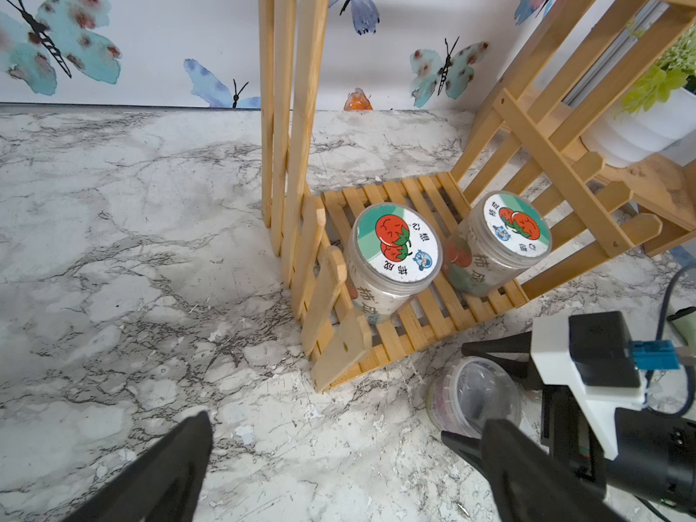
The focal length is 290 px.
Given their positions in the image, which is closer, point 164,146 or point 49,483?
point 49,483

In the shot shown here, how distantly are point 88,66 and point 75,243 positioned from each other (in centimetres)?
22.1

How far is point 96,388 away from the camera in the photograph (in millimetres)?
242

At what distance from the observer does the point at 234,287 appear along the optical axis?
310mm

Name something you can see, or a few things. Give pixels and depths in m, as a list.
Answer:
- small cup (473,394): 0.257 m

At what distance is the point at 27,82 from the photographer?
1.148 feet

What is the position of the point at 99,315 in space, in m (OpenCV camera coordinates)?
(-0.229, 0.047, 0.267)

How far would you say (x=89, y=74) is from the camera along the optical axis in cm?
36.3

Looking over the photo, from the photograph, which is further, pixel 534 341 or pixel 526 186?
pixel 526 186

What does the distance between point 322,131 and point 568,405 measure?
426 mm

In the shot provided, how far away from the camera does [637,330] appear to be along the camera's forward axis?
429 millimetres

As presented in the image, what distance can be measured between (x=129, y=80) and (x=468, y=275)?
0.48 m

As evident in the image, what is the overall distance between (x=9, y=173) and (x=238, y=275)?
259 millimetres

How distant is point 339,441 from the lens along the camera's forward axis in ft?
0.88

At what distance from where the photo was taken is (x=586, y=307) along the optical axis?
42.3cm

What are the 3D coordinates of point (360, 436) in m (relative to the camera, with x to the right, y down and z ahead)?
(0.012, 0.156, 0.275)

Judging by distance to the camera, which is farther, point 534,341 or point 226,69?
point 226,69

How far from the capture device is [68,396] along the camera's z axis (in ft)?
0.77
